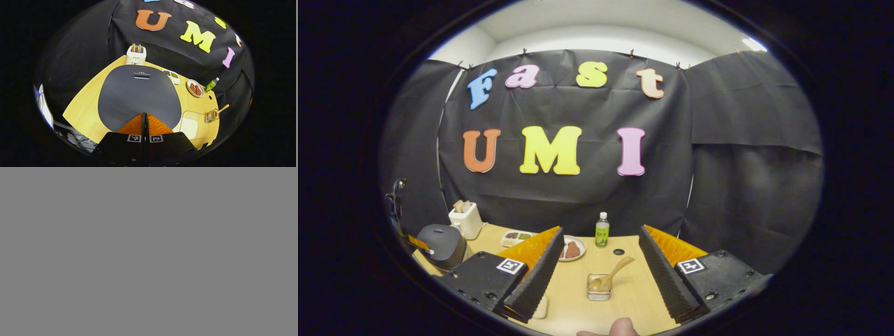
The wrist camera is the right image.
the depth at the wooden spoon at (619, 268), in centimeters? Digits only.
33.8

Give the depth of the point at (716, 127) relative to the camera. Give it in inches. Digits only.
26.3

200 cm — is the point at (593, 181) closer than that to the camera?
Yes

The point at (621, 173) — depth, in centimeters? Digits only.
85.3

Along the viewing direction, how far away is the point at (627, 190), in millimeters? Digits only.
866

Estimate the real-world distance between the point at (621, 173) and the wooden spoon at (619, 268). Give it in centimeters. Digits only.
60.0

